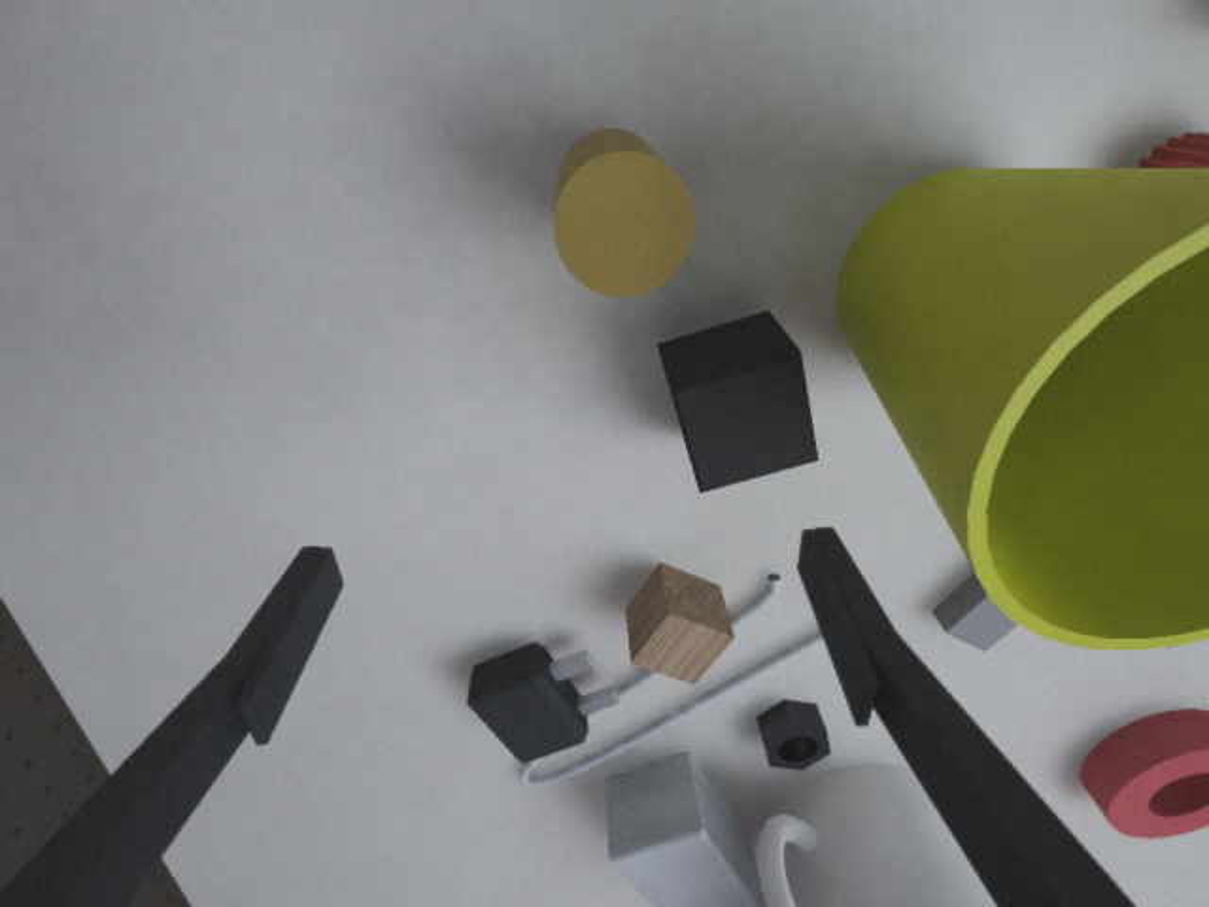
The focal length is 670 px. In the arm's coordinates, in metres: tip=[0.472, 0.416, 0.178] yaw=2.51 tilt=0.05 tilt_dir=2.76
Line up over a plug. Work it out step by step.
Plug: pixel (535, 700)
Going straight down, the gripper lands at: (567, 366)
Gap right in the image ≈ -0.020 m
Gap up in the image ≈ -0.120 m
Image right, in the arm's axes = (cos(yaw), sin(yaw)) = (cos(2.51), sin(2.51)) = (-0.807, 0.590)
Image up, in the arm's axes = (-sin(yaw), cos(yaw)) = (-0.590, -0.807)
Move = gap right × image right + gap up × image up = -0.020 × (-0.807, 0.590) + (-0.120) × (-0.590, -0.807) = (0.087, 0.085) m
Target = tip + move = (0.472, 0.416) + (0.087, 0.085) = (0.559, 0.501) m
Distance to move = √(0.087² + 0.085²) = 0.122 m
Lined up to begin with (within 0.02 m)? 0.122 ≥ 0.02, so no
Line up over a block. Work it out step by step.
Block: pixel (973, 616)
Going straight down, the gripper lands at: (567, 366)
Gap right in the image ≈ 0.139 m
Gap up in the image ≈ -0.100 m
Image right, in the arm's axes = (cos(yaw), sin(yaw)) = (cos(2.51), sin(2.51)) = (-0.807, 0.590)
Image up, in the arm's axes = (-sin(yaw), cos(yaw)) = (-0.590, -0.807)
Move = gap right × image right + gap up × image up = 0.139 × (-0.807, 0.590) + (-0.100) × (-0.590, -0.807) = (-0.053, 0.163) m
Target = tip + move = (0.472, 0.416) + (-0.053, 0.163) = (0.419, 0.579) m
Distance to move = √((-0.053)² + 0.163²) = 0.171 m
Lined up to begin with (within 0.02 m)? 0.171 ≥ 0.02, so no
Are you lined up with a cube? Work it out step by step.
Cube: pixel (739, 401)
Going straight down, the gripper lands at: (567, 366)
Gap right in the image ≈ 0.043 m
Gap up in the image ≈ 0.003 m
Image right, in the arm's axes = (cos(yaw), sin(yaw)) = (cos(2.51), sin(2.51)) = (-0.807, 0.590)
Image up, in the arm's axes = (-sin(yaw), cos(yaw)) = (-0.590, -0.807)
Move = gap right × image right + gap up × image up = 0.043 × (-0.807, 0.590) + 0.003 × (-0.590, -0.807) = (-0.036, 0.023) m
Target = tip + move = (0.472, 0.416) + (-0.036, 0.023) = (0.436, 0.439) m
Distance to move = √((-0.036)² + 0.023²) = 0.043 m
Lined up (within 0.02 m)? 0.043 ≥ 0.02, so no
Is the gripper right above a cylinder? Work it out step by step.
Cylinder: pixel (620, 214)
Going straight down, the gripper lands at: (567, 366)
Gap right in the image ≈ 0.013 m
Gap up in the image ≈ 0.052 m
Image right, in the arm's axes = (cos(yaw), sin(yaw)) = (cos(2.51), sin(2.51)) = (-0.807, 0.590)
Image up, in the arm's axes = (-sin(yaw), cos(yaw)) = (-0.590, -0.807)
Move = gap right × image right + gap up × image up = 0.013 × (-0.807, 0.590) + 0.052 × (-0.590, -0.807) = (-0.041, -0.034) m
Target = tip + move = (0.472, 0.416) + (-0.041, -0.034) = (0.431, 0.382) m
Distance to move = √((-0.041)² + (-0.034)²) = 0.053 m
Lined up (within 0.02 m)? 0.053 ≥ 0.02, so no
